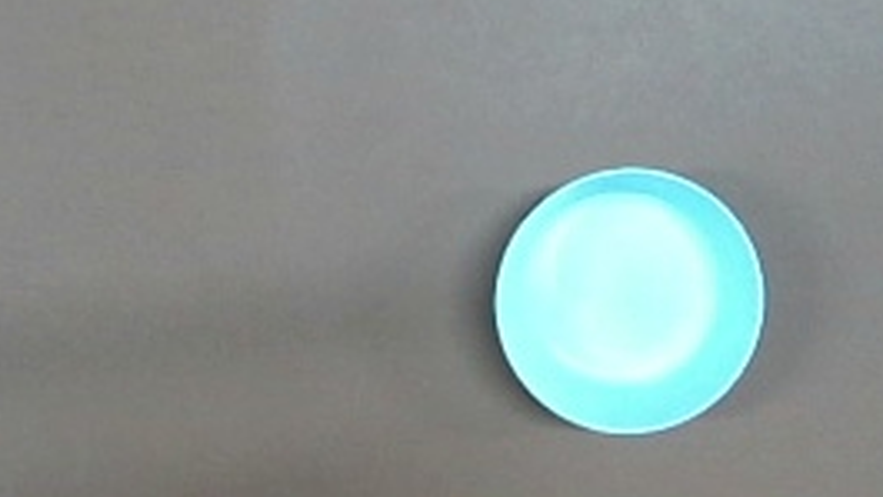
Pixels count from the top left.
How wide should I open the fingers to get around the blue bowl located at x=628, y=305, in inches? I'd estimate 4.8 in.
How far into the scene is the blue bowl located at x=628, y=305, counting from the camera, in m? It's about 0.608 m away.
